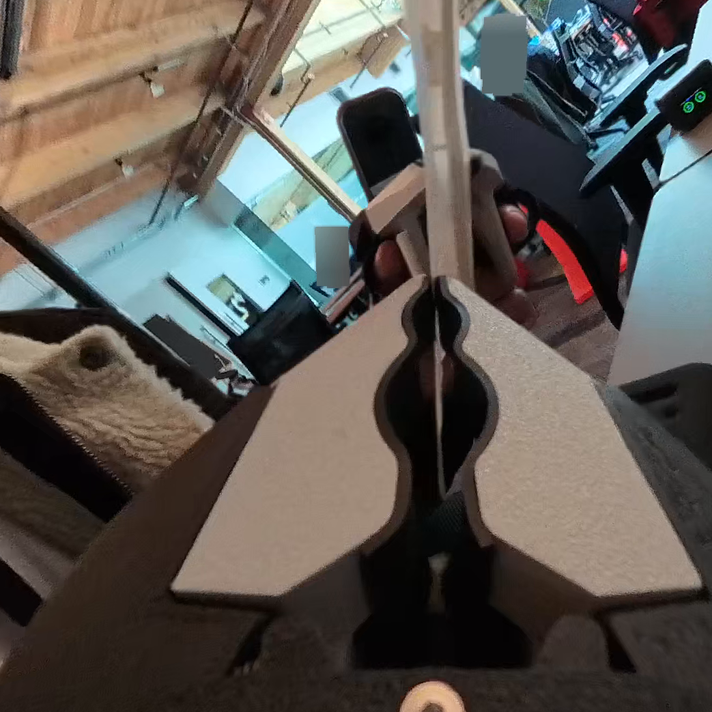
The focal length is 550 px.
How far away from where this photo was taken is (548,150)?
47.97 inches

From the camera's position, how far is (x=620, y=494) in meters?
0.071

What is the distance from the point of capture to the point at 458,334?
4.40 inches

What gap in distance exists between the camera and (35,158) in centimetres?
499.1

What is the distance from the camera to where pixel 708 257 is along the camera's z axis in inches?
16.23

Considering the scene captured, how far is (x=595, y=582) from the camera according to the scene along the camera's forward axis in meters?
0.062

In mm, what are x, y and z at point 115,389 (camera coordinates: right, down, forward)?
(-130, 18, 337)

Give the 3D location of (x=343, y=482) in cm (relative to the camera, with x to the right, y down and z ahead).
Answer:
(-0.1, 1.8, 7.9)

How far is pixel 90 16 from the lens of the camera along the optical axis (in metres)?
4.253

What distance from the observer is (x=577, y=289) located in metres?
2.357

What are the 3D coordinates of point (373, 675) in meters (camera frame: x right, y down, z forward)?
(0.002, 0.031, 0.054)

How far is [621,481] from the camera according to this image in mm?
73

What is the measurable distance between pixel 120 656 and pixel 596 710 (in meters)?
0.049
